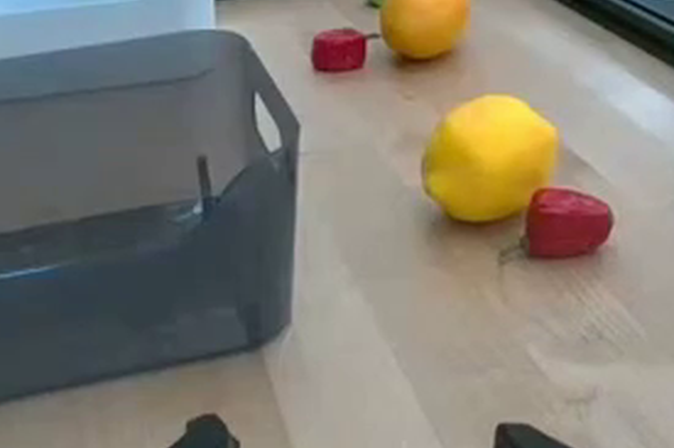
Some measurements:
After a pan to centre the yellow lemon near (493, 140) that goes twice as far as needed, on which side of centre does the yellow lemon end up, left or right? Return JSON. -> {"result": "left"}
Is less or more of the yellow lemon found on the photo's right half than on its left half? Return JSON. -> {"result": "more"}
